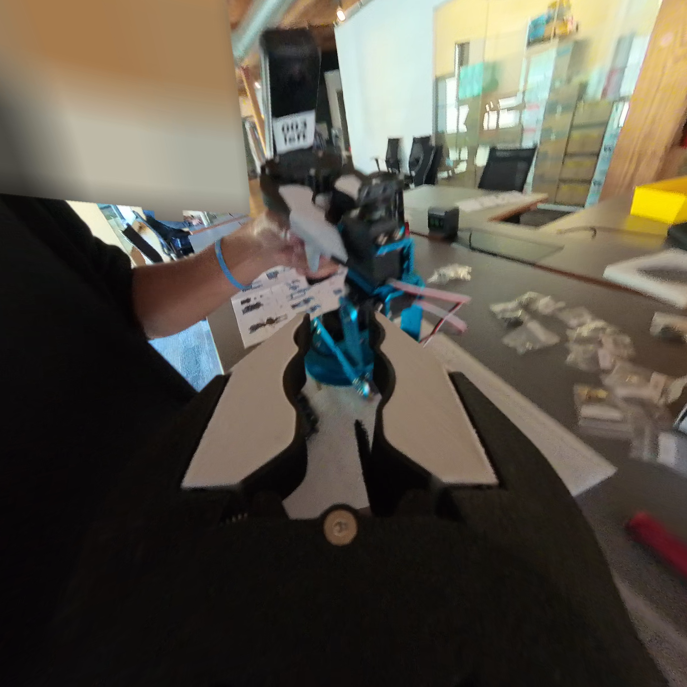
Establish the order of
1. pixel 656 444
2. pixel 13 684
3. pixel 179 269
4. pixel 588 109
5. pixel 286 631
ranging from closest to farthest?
1. pixel 286 631
2. pixel 13 684
3. pixel 656 444
4. pixel 179 269
5. pixel 588 109

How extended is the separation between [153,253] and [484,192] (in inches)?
117.20

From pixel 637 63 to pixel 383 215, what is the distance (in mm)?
4579

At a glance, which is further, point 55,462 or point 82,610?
point 55,462

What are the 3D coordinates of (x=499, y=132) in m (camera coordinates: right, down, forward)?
(2.169, -2.934, 4.003)

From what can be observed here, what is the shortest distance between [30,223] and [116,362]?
12.5cm

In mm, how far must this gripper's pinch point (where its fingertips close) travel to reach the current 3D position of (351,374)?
129

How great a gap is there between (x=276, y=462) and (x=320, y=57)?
0.29 m

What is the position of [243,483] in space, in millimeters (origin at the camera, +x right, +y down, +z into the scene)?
(-22, 30, 63)

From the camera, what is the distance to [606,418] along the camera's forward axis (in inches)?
11.12

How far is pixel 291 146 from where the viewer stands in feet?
0.89

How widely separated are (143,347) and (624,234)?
162.9 centimetres

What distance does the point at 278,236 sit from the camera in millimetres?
296

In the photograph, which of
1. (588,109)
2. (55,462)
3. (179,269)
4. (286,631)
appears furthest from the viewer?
(588,109)

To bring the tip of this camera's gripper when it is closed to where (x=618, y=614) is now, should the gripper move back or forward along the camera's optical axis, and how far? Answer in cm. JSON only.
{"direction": "back", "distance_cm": 10.8}

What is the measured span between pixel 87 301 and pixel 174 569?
295 millimetres

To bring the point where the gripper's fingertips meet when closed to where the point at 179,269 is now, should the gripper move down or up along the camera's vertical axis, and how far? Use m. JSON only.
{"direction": "up", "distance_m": 0.075}

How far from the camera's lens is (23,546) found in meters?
0.16

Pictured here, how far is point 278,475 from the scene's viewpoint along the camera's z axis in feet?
0.23

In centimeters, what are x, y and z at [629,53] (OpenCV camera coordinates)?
(273.6, -277.3, 275.3)

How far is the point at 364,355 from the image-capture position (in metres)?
0.23

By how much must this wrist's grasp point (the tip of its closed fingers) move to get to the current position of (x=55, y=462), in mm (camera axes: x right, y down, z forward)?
(-183, 91, 32)

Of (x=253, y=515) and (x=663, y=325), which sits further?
(x=663, y=325)

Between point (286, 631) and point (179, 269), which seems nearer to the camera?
point (286, 631)

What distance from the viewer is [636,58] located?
272.7 centimetres

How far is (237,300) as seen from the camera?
65.7cm

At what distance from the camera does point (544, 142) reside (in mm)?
3601
